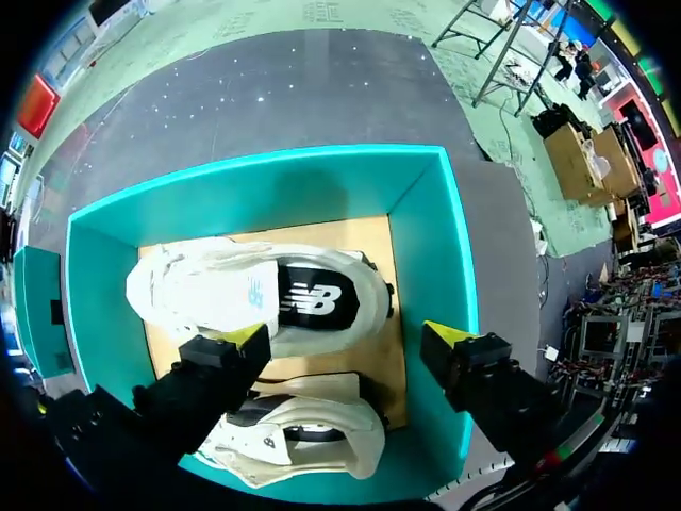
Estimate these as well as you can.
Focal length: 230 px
(1) Depth check: which is nearer the camera, the spot at pixel [526, 351] or the spot at pixel [322, 99]?
[A] the spot at pixel [526, 351]
[B] the spot at pixel [322, 99]
Solution: [A]
(2) 440 millimeters — is the spot at pixel [218, 148] closer than that to the camera?
[A] Yes
[B] No
Solution: [B]
(3) What's the distance to the spot at pixel [511, 216] from the camera position?
[A] 105 millimeters
[B] 176 millimeters
[C] 500 millimeters
[D] 297 millimeters
Solution: [D]
(4) Say whether the spot at pixel [312, 67] is located less than 700 millimeters from the camera that shot this.
[A] No
[B] Yes
Solution: [A]
(5) how far away is the spot at pixel [241, 130] from the camera in this shot
[A] 1559 millimeters
[B] 1086 millimeters
Solution: [B]
(6) How far does the camera sit from the spot at pixel [450, 314]?
[A] 56 millimeters
[B] 89 millimeters
[C] 141 millimeters
[D] 222 millimeters
Solution: [C]
